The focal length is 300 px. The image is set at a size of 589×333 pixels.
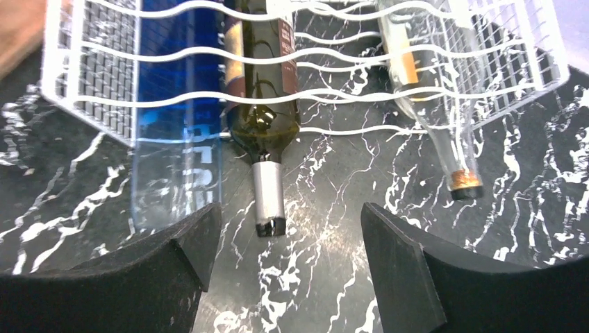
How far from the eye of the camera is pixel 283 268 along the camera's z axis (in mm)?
322

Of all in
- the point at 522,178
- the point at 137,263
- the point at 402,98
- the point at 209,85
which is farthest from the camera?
the point at 522,178

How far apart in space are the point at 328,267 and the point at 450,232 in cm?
14.9

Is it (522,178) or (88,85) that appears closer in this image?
(88,85)

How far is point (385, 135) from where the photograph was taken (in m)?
0.363

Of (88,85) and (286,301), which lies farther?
(286,301)

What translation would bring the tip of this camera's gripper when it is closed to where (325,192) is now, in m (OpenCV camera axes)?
(0.036, 0.007, 0.193)

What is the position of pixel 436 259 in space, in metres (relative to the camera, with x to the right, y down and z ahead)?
(0.036, 0.023, 0.076)

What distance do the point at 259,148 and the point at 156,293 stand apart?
21.5 cm

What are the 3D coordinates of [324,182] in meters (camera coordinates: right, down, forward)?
(0.033, 0.014, 0.345)

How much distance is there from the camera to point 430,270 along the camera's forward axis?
2.94 inches

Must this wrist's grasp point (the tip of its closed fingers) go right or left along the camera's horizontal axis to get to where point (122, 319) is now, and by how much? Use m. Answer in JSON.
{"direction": "left", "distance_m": 0.035}

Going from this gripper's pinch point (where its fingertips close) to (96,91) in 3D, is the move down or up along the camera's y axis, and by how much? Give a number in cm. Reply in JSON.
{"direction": "up", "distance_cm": 8.3}

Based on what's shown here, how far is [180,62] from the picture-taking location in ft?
0.902

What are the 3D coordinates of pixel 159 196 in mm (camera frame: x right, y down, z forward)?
(-135, 27, 298)

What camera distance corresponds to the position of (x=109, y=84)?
264 mm

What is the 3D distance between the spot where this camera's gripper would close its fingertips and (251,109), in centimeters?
15.8

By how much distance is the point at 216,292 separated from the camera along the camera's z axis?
1.019 feet

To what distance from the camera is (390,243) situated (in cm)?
10.5

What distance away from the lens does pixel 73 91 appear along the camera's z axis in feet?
0.672

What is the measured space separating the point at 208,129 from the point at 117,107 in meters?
0.086

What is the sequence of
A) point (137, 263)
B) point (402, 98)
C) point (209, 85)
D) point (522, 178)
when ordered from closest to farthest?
1. point (137, 263)
2. point (209, 85)
3. point (402, 98)
4. point (522, 178)

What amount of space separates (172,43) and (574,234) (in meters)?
0.498

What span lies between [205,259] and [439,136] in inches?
10.67

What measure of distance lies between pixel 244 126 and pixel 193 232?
0.191m

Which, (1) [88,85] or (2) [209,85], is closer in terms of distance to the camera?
(1) [88,85]

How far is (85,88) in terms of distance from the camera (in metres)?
0.225
